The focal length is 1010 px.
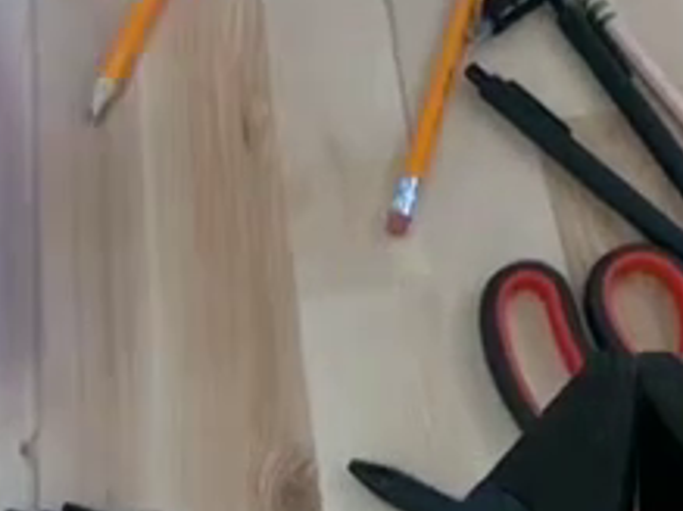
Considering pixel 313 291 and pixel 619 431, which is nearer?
pixel 619 431

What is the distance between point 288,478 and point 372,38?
0.16 meters

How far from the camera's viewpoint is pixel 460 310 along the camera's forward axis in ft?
1.05

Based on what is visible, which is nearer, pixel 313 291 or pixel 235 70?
pixel 313 291

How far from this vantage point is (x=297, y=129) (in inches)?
13.86

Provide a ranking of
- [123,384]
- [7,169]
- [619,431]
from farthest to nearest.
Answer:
[7,169] → [123,384] → [619,431]

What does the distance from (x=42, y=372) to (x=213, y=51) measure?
0.12m

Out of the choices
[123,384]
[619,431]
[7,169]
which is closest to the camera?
[619,431]

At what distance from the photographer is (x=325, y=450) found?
0.30m

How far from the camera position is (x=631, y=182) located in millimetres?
341

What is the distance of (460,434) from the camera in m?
0.30

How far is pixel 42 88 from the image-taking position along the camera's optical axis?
36.0 cm

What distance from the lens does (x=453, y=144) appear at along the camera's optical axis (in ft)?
1.14

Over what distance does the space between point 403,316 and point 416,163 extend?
5.4cm

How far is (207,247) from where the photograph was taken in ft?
1.09

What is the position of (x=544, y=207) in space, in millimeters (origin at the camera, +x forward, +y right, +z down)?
(336, 69, -16)

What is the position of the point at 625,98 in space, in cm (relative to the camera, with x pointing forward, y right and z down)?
(34.8, 10.1, -5.6)

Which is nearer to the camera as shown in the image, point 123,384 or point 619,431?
point 619,431

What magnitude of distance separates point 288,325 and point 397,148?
0.07m

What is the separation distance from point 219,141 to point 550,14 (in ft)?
0.43

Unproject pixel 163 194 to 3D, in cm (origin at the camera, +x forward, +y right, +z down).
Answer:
(34.2, -5.5, -2.0)

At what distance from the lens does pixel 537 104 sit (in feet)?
1.14

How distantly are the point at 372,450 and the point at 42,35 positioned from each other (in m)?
0.18
